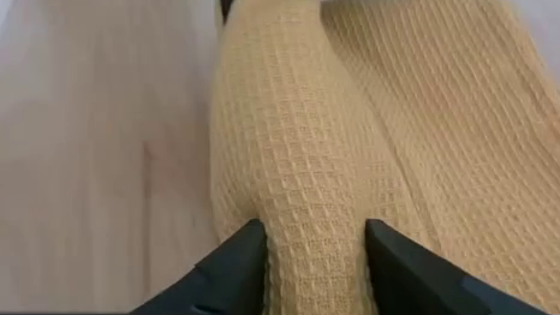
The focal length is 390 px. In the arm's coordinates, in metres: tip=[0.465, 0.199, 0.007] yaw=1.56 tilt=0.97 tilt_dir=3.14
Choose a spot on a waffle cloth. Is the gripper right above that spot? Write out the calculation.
Waffle cloth: at (392, 118)
Going straight down, the gripper lands at: (317, 232)
Error right in the picture ~ 0.036 m
Error up in the picture ~ 0.062 m
Picture right, in the arm's axes = (cos(yaw), sin(yaw)) = (cos(1.56), sin(1.56)) = (0.011, 1.000)
Picture up, in the arm's axes = (-sin(yaw), cos(yaw)) = (-1.000, 0.011)
Move = error right * picture right + error up * picture up = 0.036 * (0.011, 1.000) + 0.062 * (-1.000, 0.011) = (-0.062, 0.037) m
New position = tip + move = (0.465, 0.199) + (-0.062, 0.037) = (0.403, 0.236) m
Distance to move = sqrt((-0.062)**2 + 0.037**2) = 0.072 m
Lined up (within 0.02 m)? 0.072 >= 0.02, so no
